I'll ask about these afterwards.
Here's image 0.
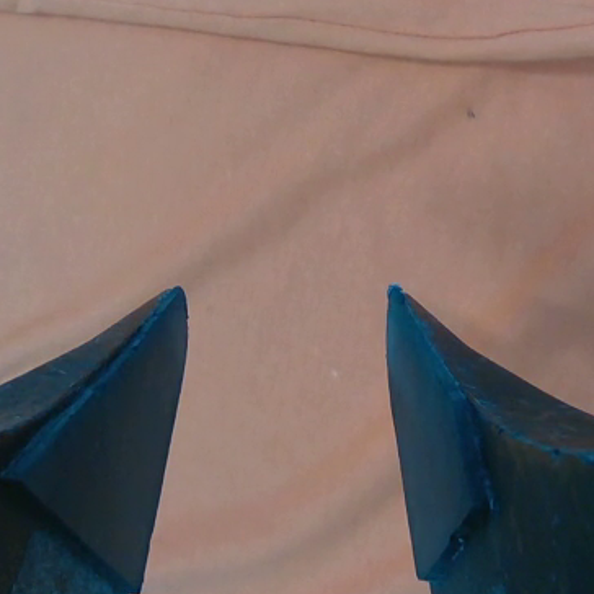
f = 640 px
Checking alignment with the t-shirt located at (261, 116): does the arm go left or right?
left
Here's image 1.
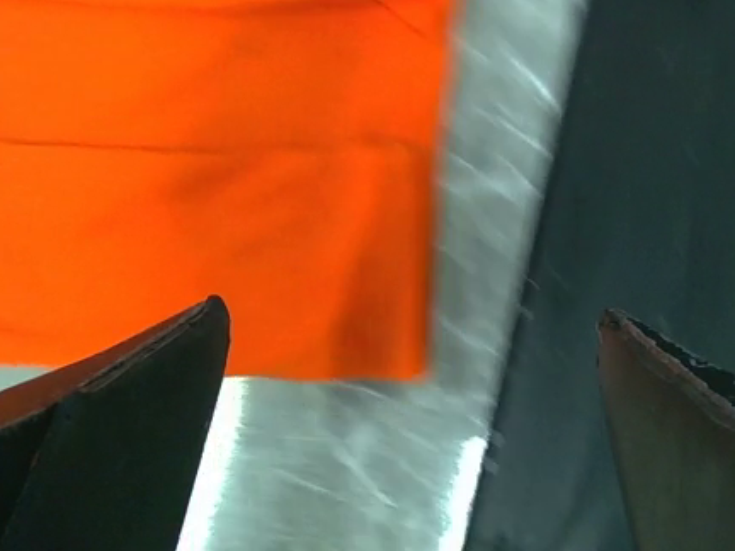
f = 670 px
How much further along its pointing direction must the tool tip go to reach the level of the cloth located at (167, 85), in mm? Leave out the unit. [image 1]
144
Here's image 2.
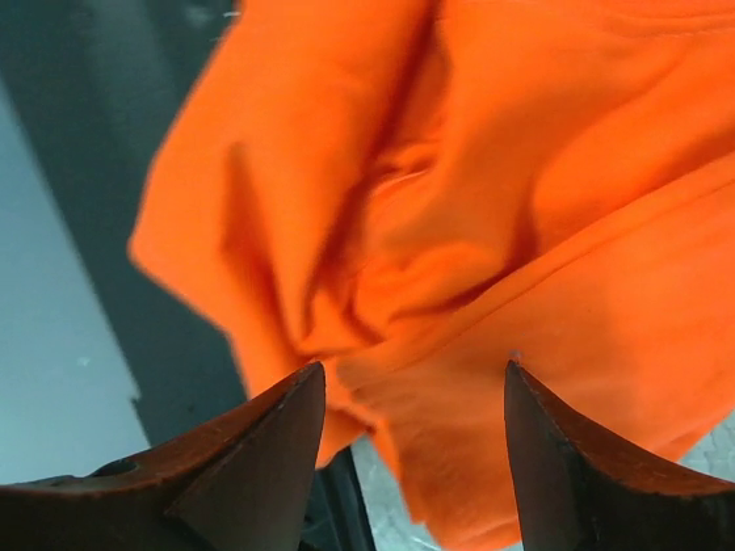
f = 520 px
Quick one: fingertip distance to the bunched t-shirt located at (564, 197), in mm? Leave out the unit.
65
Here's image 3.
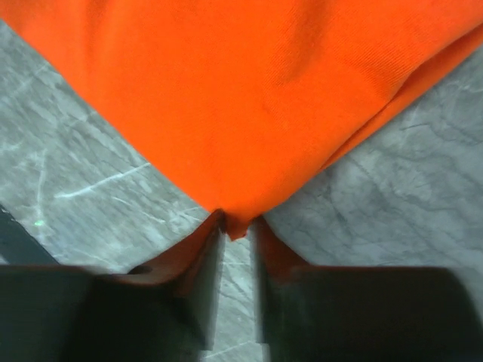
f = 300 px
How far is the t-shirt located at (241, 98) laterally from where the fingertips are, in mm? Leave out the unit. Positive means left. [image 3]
-3
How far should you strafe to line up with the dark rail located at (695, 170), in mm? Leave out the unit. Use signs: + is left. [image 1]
-117
